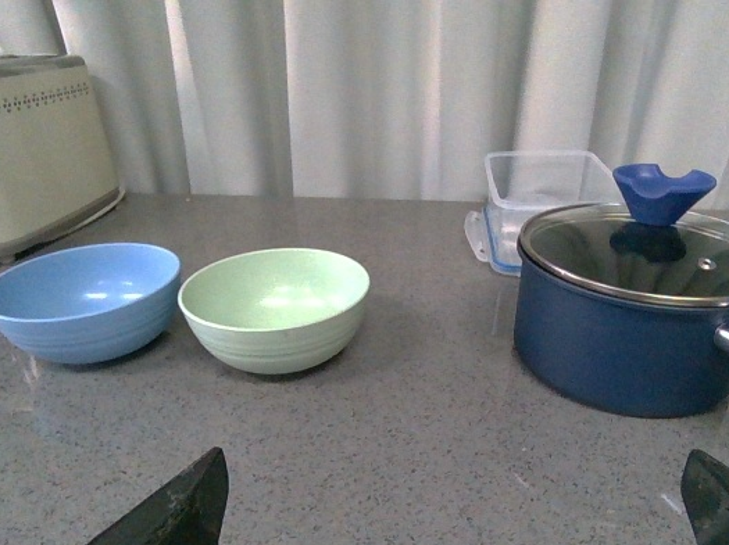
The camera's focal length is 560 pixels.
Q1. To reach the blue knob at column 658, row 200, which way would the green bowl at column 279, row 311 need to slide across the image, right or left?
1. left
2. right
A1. 2

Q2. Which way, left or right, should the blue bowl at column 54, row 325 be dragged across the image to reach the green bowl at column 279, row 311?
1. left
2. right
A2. 2

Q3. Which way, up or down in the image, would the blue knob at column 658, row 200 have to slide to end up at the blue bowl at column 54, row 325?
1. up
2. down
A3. 2

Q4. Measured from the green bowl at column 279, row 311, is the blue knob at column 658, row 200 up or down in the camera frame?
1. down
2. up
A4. 2

